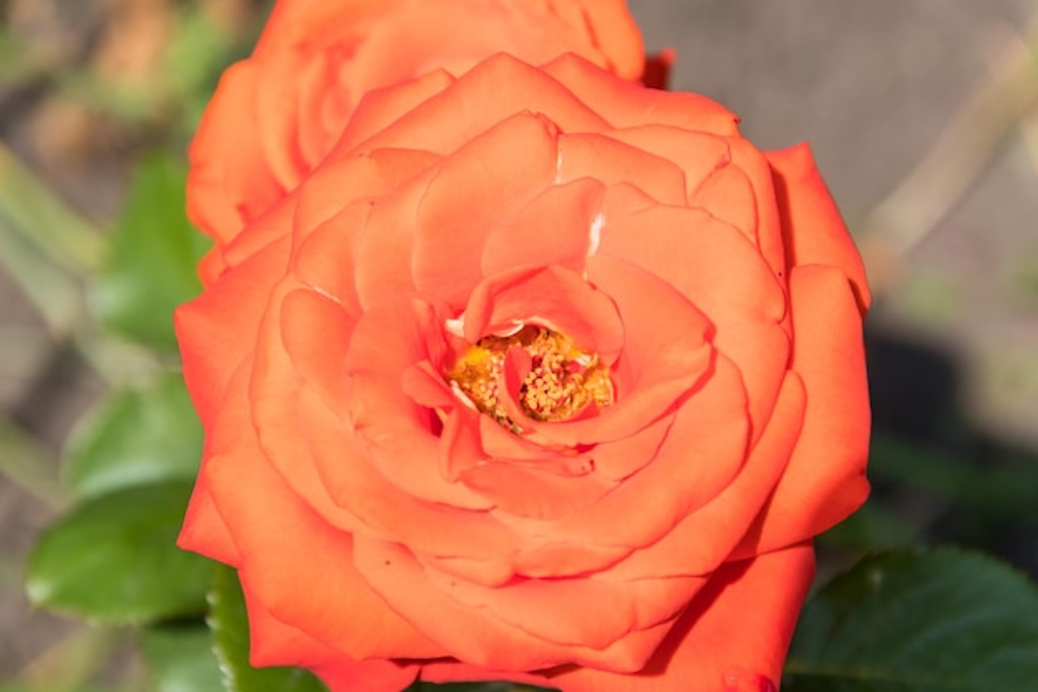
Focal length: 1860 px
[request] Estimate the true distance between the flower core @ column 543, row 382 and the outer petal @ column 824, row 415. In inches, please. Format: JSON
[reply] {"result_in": 1.7}
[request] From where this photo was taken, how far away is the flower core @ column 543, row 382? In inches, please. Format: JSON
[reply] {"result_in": 9.6}
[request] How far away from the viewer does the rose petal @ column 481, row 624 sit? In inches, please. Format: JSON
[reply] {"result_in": 8.1}
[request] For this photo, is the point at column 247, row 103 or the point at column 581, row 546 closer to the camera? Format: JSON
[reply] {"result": "point at column 581, row 546"}
